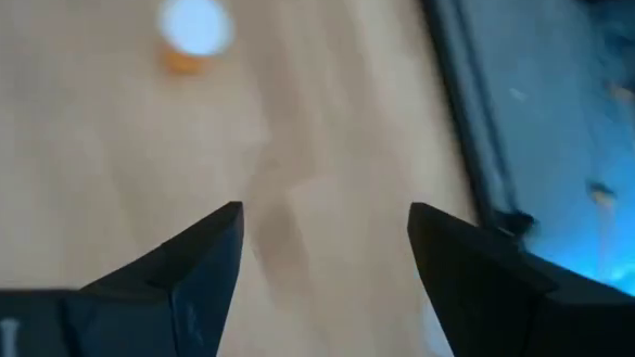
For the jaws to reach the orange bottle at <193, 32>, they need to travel 8.2 centimeters to the left, 5.3 centimeters up and 17.4 centimeters forward.
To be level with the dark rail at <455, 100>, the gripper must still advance 35.3 centimeters.
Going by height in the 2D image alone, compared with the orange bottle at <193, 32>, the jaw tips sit lower.
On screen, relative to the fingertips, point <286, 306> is lower.
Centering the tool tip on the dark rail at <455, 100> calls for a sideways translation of 19.9 centimeters to the right.
